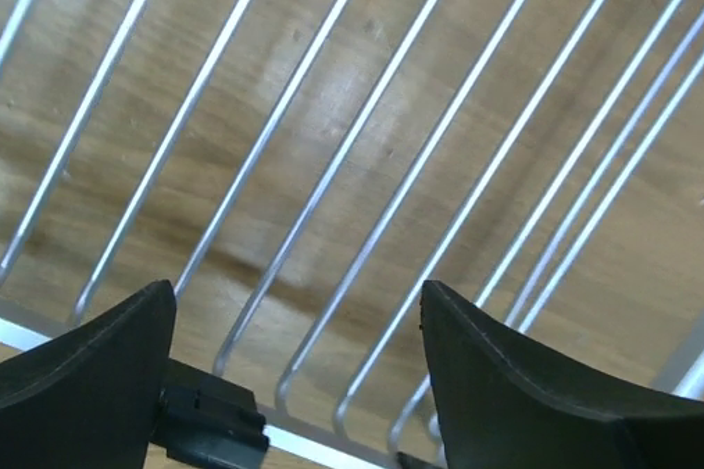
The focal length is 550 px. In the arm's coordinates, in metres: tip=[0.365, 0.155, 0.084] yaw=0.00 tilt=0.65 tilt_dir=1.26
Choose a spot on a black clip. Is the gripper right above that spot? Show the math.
Black clip: pixel (210, 430)
Spot straight below the gripper: (262, 230)
Offset right in the picture ≈ -0.026 m
Offset up in the picture ≈ -0.029 m
Picture right, in the arm's axes = (cos(yaw), sin(yaw)) = (cos(0.00), sin(0.00)) = (1.000, 0.000)
Picture up, in the arm's axes = (-sin(yaw), cos(yaw)) = (0.000, 1.000)
Move = offset right × picture right + offset up × picture up = -0.026 × (1.000, 0.000) + (-0.029) × (0.000, 1.000) = (-0.026, -0.029) m
New position = tip + move = (0.365, 0.155) + (-0.026, -0.029) = (0.339, 0.126) m
Distance to move = √((-0.026)² + (-0.029)²) = 0.039 m
Lined up (within 0.02 m)? 0.039 ≥ 0.02, so no
